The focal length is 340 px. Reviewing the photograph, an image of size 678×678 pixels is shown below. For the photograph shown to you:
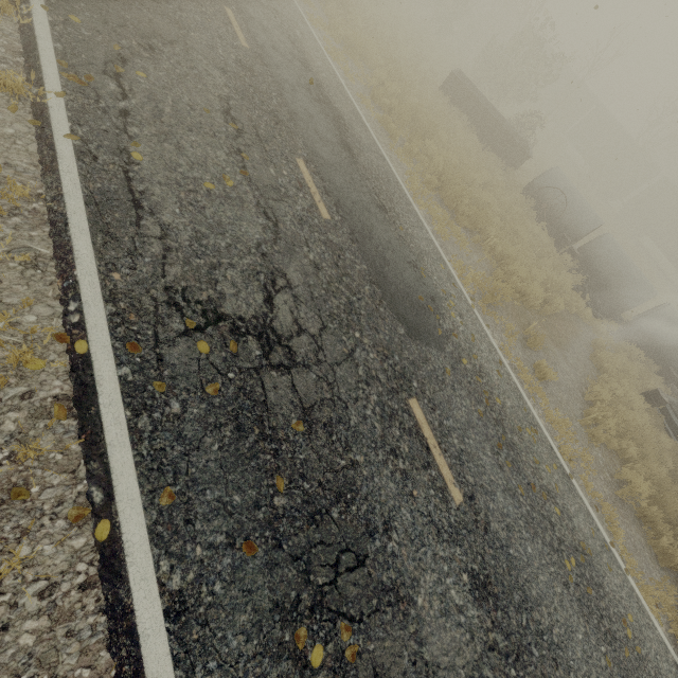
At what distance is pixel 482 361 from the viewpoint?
6871mm

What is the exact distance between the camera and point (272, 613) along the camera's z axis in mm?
2896

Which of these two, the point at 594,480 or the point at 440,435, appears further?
the point at 594,480

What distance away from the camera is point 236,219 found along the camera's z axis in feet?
16.0

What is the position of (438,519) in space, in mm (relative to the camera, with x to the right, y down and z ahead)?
(1244, 2269, 4258)

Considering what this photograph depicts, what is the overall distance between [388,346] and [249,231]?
2.70 m

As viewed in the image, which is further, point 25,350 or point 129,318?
point 129,318

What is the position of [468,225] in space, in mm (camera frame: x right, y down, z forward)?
(4106, -3603, 10727)

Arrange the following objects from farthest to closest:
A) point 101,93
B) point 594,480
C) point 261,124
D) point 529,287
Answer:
point 529,287 > point 594,480 > point 261,124 > point 101,93

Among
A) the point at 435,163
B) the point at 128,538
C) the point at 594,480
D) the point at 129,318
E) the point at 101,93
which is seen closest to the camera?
the point at 128,538

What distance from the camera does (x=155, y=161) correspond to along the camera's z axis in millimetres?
4594

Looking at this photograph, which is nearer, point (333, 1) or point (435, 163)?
point (435, 163)

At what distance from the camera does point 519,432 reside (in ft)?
20.9

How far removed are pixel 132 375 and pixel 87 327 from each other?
0.63 m

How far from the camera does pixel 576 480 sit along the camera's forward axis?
7.08 m

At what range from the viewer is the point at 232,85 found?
6.52 meters

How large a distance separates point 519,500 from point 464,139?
53.4 ft

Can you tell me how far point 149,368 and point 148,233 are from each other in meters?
1.73

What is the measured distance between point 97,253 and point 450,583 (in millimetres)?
5379

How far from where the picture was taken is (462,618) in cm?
380

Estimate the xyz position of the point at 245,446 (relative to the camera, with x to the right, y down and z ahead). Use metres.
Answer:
(-0.95, 1.09, 3.44)

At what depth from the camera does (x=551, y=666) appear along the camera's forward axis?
414 centimetres
